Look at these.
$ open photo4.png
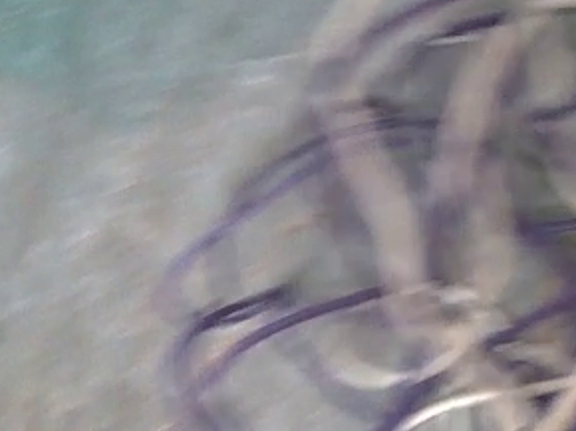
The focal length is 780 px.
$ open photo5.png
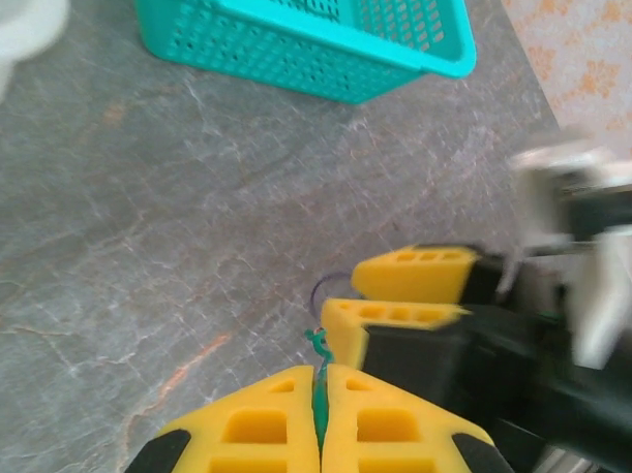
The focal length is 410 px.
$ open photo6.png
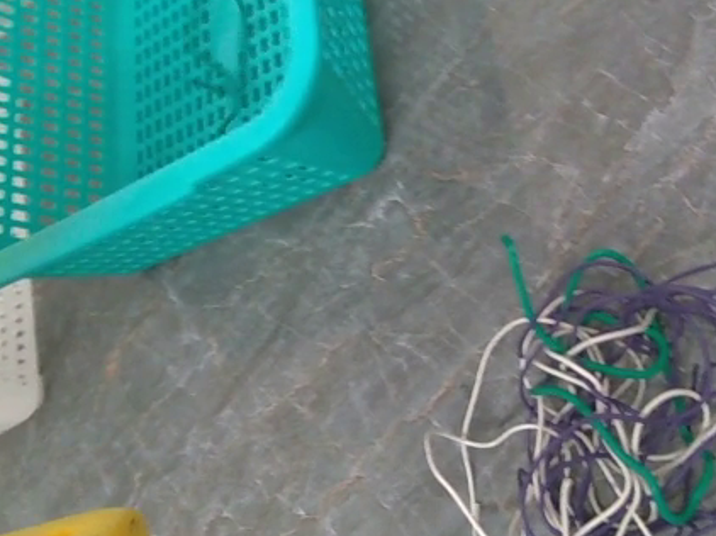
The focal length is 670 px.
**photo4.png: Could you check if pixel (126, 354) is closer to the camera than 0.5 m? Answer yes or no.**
yes

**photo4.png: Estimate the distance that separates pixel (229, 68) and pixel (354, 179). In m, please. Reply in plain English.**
That's roughly 0.045 m.

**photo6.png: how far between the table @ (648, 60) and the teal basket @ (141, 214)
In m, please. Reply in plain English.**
Around 0.214 m.

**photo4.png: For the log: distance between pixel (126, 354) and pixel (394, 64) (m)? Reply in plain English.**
Just about 0.127 m.

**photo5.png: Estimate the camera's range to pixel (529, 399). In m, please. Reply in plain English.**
It's roughly 0.142 m from the lens.

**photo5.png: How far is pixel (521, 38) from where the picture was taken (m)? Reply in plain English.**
0.661 m from the camera.

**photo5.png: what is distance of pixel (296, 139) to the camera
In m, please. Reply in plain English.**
Roughly 0.339 m from the viewpoint.

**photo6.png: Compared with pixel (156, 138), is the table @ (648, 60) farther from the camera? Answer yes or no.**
no

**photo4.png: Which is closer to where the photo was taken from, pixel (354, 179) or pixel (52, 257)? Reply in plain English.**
Closer: pixel (354, 179)

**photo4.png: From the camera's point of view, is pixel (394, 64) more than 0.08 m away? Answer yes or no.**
yes

